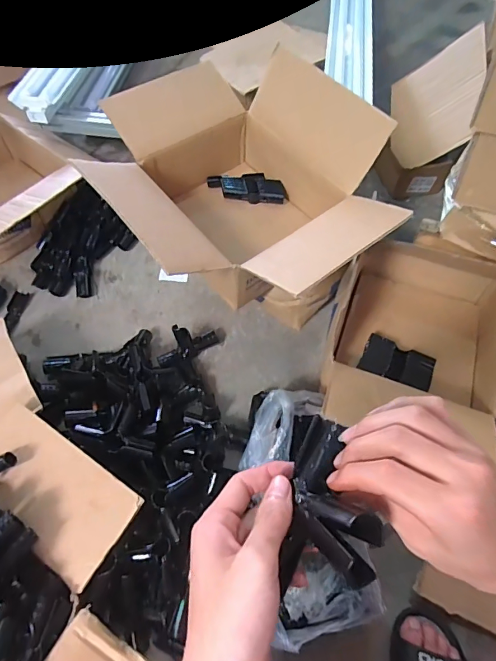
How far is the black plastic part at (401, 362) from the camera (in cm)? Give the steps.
Endpoints: (363, 349), (433, 375)
Physical size ≈ 13.9 cm
Apparent size = √((433 − 363)² + (375 − 349)²) = 75 px
Focal length ≈ 430 px
Depth = focal length × physical size ÷ apparent size = 430 × 13.9 ÷ 75 = 79.7 cm
